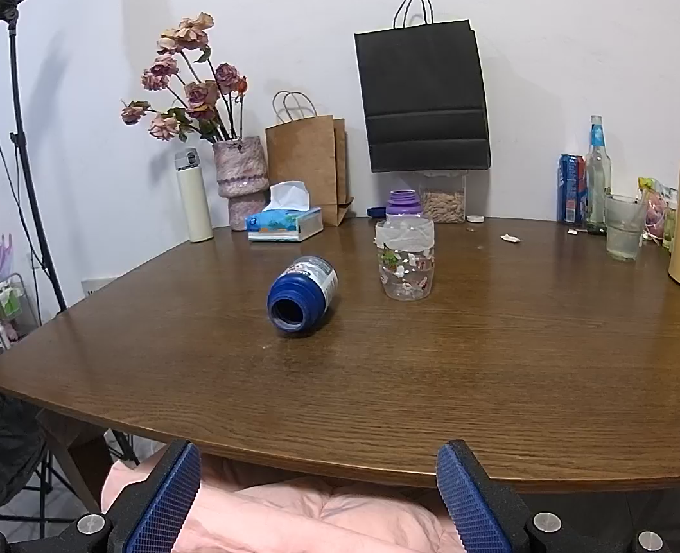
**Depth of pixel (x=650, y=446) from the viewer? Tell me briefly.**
The distance from the camera to pixel (x=650, y=446) is 0.200 m.

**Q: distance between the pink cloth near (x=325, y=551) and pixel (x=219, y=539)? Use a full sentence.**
In the real scene, the pink cloth near (x=325, y=551) and pixel (x=219, y=539) are separated by 0.078 m, point to point.

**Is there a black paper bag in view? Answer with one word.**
Yes

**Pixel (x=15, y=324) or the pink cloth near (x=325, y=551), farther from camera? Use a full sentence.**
Of pixel (x=15, y=324) and the pink cloth near (x=325, y=551), the more distant from the viewpoint is pixel (x=15, y=324).

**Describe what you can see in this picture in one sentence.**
A brown wooden table holds a blue-and-clear container lying on its side, a clear floral-patterned bottle with a purple top, a tissue pack, a vase of flowers, paper bags and several drink containers against a white wall.

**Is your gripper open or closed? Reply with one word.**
Open

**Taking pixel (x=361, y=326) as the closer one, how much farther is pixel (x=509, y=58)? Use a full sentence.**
Subtracting the depth of pixel (x=361, y=326) from that of pixel (x=509, y=58) gives 0.345 m.

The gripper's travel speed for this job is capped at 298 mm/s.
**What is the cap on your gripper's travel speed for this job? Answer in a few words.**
298 mm/s

